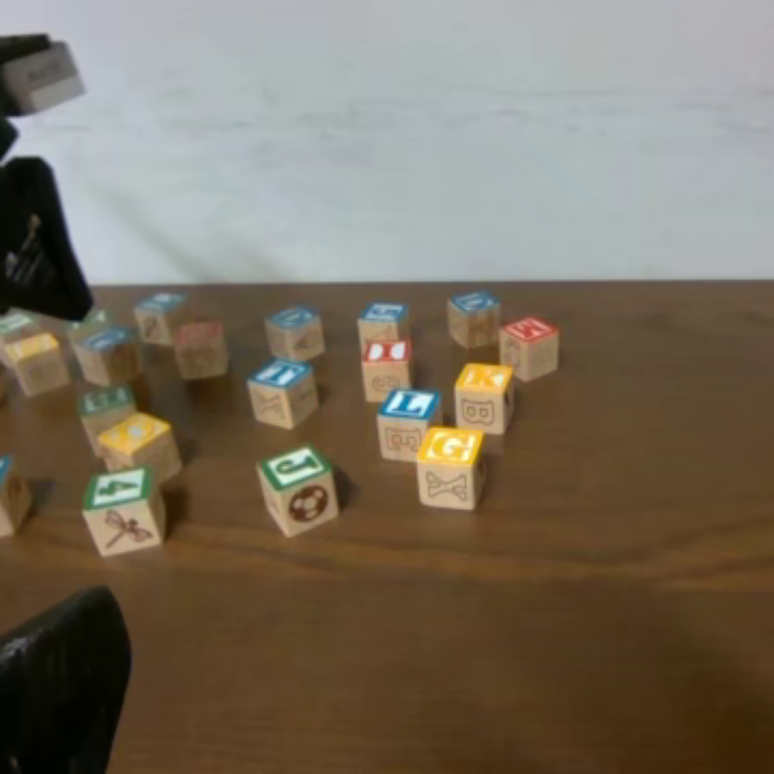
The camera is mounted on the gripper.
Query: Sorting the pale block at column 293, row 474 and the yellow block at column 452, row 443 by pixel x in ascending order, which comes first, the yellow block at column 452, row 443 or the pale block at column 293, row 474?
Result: The pale block
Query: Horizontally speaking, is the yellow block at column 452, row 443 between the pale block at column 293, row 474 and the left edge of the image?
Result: No
